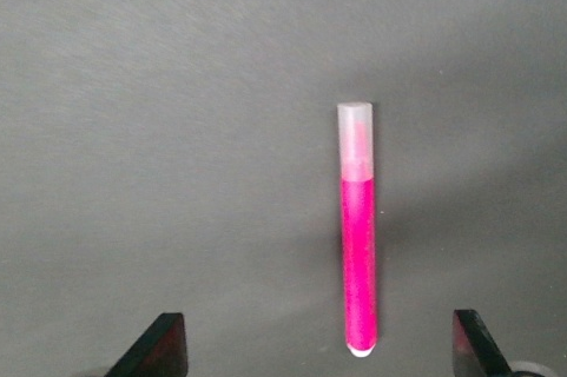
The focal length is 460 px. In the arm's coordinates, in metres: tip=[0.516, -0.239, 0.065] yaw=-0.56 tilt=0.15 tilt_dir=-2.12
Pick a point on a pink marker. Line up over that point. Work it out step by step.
Pink marker: at (358, 258)
Where the gripper would land: (330, 253)
Gap right in the picture: about 0.015 m
Gap up in the picture: about 0.002 m
Picture right, in the arm's axes = (cos(yaw), sin(yaw)) = (cos(-0.56), sin(-0.56)) = (0.847, -0.531)
Picture up, in the arm's axes = (-sin(yaw), cos(yaw)) = (0.531, 0.847)
Move = gap right * picture right + gap up * picture up = 0.015 * (0.847, -0.531) + 0.002 * (0.531, 0.847) = (0.014, -0.006) m
New position = tip + move = (0.516, -0.239) + (0.014, -0.006) = (0.530, -0.245) m
Length of the move = sqrt(0.014^2 + (-0.006)^2) = 0.015 m
Lined up before moving (within 0.02 m)? 0.015 < 0.02, so yes
